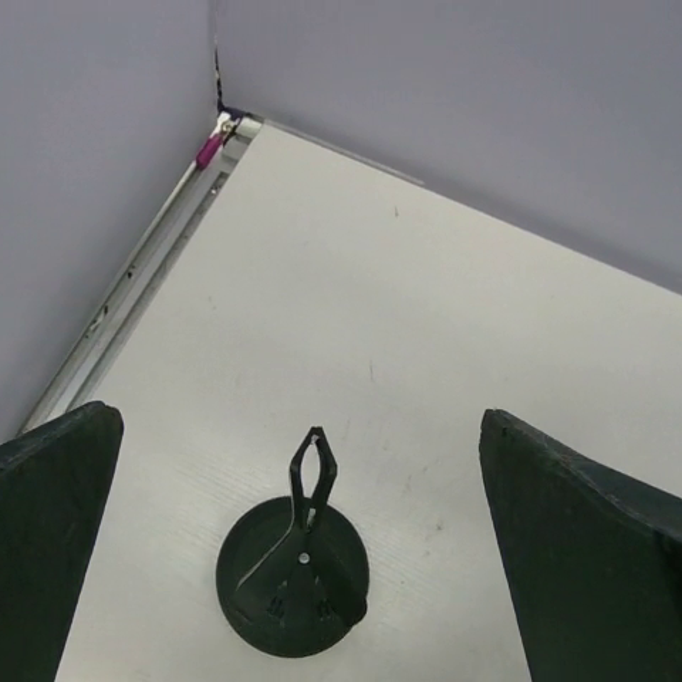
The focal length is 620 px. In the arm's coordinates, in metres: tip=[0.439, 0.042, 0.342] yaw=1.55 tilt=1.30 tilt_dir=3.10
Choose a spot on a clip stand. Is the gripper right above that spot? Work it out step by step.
Clip stand: pixel (282, 617)
Spot straight below the gripper: (277, 553)
Offset right in the image ≈ 0.005 m
Offset up in the image ≈ -0.044 m
Image right, in the arm's axes = (cos(yaw), sin(yaw)) = (cos(1.55), sin(1.55)) = (0.021, 1.000)
Image up, in the arm's axes = (-sin(yaw), cos(yaw)) = (-1.000, 0.021)
Move = offset right · image right + offset up · image up = 0.005 · (0.021, 1.000) + (-0.044) · (-1.000, 0.021) = (0.044, 0.004) m
New position = tip + move = (0.439, 0.042) + (0.044, 0.004) = (0.483, 0.046) m
Length of the move = √(0.044² + 0.004²) = 0.044 m
Lined up (within 0.02 m)? 0.044 ≥ 0.02, so no
